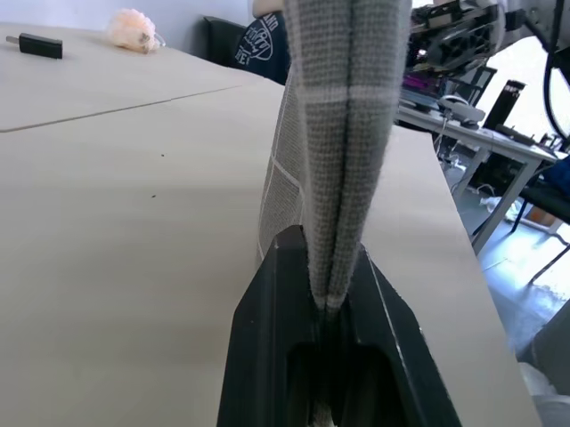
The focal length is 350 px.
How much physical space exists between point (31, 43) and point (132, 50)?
0.254m

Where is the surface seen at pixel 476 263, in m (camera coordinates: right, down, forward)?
(0.172, 0.043, 0.311)

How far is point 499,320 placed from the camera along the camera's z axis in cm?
24.7

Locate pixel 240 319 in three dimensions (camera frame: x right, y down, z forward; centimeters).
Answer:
(-0.7, 1.8, 6.1)

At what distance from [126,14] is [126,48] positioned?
8.2 cm

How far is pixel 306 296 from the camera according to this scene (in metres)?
0.063

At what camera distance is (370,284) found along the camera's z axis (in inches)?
2.61

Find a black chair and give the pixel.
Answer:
[544,201]

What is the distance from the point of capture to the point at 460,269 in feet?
0.966

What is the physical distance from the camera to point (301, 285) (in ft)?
0.214

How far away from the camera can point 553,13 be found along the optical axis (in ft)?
1.007

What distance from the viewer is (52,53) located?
1.692 feet

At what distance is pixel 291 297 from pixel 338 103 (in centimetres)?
3.4

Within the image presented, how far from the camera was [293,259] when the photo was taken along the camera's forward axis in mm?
71
